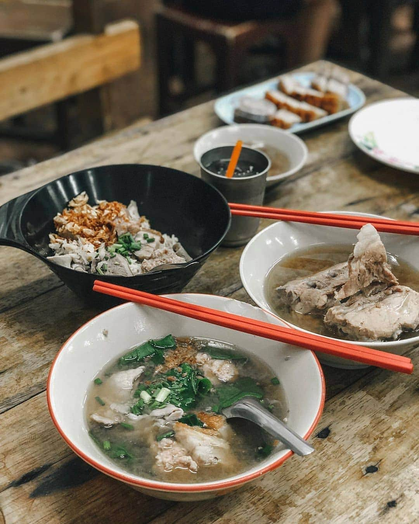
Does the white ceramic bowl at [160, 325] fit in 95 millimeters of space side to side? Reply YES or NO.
NO.
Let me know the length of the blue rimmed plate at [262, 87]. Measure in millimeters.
178 millimeters.
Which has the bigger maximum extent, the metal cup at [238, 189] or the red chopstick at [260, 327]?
The red chopstick.
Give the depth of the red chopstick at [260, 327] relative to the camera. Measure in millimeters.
611 millimeters.
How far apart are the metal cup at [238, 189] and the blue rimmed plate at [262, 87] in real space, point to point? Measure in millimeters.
332 millimeters.
